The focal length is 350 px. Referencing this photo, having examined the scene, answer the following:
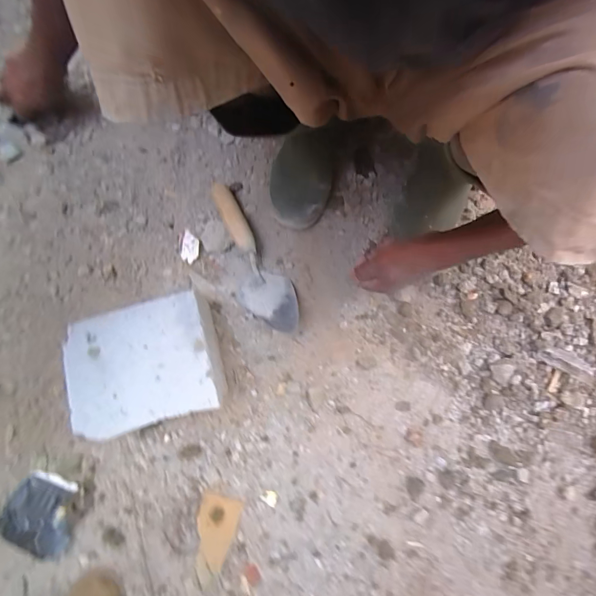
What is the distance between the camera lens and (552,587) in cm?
45.5

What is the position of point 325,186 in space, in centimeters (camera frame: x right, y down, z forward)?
(4.5, -18.4, 57.3)

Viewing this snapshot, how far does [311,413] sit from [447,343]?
0.241 meters

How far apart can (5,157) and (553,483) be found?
0.996m

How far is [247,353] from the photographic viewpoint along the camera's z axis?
1.785 feet

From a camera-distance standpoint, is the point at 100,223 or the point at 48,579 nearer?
the point at 48,579

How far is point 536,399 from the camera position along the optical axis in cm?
51.0

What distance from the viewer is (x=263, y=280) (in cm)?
56.4

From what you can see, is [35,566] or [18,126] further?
[18,126]

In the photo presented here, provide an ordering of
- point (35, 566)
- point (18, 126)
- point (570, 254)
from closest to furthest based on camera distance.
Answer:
1. point (570, 254)
2. point (35, 566)
3. point (18, 126)

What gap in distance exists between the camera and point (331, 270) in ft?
1.894

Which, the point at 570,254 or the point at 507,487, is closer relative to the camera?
the point at 570,254

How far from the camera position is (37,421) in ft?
1.730

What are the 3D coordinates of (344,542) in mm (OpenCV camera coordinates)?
(64, 334, 475)

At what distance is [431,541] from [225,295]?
0.458m

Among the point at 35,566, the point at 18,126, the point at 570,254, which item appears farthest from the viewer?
the point at 18,126

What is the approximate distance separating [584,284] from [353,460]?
0.457 meters

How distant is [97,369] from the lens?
1.557 ft

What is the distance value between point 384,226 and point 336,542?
1.563ft

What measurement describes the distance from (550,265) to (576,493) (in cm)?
33.4

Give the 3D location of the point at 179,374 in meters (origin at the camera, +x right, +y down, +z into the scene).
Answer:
(-0.159, 0.103, 0.467)

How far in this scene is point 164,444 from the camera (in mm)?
514

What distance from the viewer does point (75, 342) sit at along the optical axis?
1.597 feet
